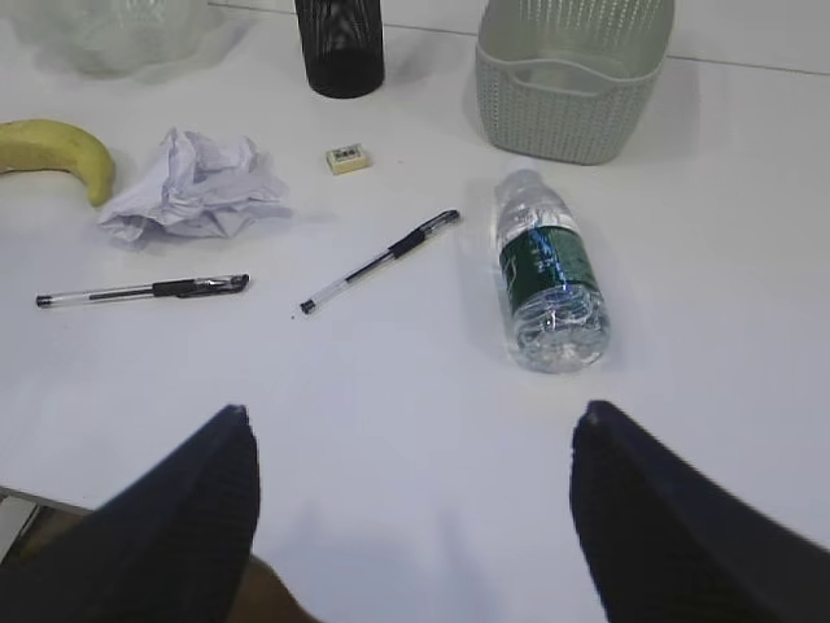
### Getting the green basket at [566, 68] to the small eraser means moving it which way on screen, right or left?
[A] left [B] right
A

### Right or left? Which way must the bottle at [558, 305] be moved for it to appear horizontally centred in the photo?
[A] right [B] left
B

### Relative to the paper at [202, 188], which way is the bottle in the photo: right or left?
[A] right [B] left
A

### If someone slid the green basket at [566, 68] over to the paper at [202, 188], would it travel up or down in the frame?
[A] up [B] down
B

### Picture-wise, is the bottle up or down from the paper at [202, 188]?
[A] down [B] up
A

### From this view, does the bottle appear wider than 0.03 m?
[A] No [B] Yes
B

